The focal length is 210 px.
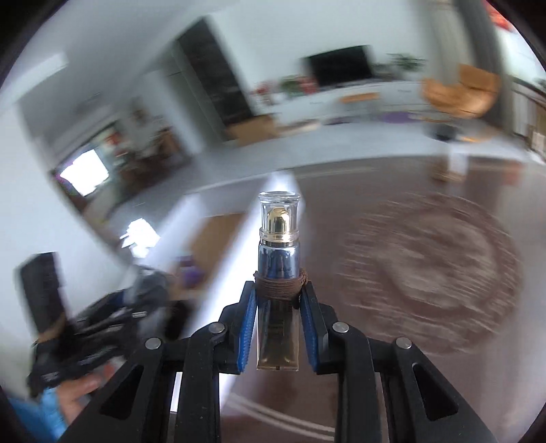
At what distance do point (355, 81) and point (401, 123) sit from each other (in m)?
0.877

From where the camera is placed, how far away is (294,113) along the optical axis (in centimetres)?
263.7

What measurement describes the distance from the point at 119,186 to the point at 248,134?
288.1 centimetres

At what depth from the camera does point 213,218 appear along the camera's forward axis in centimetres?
63.3

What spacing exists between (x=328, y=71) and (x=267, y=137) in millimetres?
1319

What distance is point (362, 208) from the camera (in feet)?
1.384

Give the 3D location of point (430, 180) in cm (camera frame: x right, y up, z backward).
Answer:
(36.9, 12.8, -39.2)

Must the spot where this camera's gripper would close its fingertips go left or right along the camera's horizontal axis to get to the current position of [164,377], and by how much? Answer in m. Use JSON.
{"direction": "left", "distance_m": 0.042}

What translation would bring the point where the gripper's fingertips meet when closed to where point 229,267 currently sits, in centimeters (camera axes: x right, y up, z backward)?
(-7.0, -1.3, -17.2)

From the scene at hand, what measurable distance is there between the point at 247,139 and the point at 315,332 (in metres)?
3.244

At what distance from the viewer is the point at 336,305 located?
29.9cm

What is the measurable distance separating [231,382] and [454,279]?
1.252ft

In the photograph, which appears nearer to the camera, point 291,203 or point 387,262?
point 291,203

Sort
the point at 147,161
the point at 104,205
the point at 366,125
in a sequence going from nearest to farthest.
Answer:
the point at 366,125, the point at 104,205, the point at 147,161

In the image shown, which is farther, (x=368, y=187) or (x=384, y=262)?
(x=368, y=187)

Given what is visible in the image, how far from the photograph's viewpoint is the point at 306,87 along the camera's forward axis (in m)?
2.394

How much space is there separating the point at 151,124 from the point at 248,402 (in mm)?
4511

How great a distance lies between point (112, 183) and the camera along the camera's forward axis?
3189mm

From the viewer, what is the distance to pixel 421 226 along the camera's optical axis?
325mm

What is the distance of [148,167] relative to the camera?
11.742 ft

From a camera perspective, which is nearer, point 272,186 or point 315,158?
point 272,186

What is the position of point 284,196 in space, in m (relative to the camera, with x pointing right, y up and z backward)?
(0.004, 0.018, -0.099)

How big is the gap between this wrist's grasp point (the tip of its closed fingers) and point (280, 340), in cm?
3.3

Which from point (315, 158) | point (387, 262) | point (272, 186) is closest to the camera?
point (387, 262)

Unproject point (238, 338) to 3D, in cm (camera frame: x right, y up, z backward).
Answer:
(-1.5, -4.0, -7.3)

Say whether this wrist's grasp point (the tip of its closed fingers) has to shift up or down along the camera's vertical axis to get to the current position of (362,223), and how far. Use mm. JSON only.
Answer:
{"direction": "up", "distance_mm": 57}

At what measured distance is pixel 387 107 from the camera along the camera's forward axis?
6.579 ft
